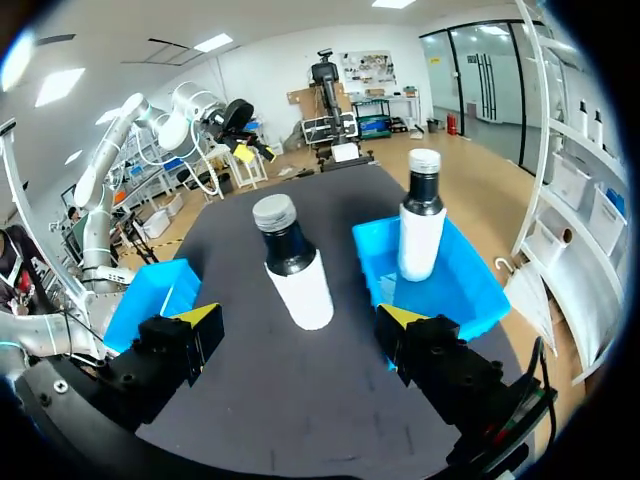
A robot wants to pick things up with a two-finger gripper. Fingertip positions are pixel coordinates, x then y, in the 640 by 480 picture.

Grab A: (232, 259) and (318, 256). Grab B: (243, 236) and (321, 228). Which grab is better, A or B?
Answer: B

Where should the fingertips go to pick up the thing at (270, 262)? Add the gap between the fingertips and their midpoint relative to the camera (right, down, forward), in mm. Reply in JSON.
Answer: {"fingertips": [[252, 244], [310, 223]], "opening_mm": 62, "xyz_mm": [-27, -1, 209]}

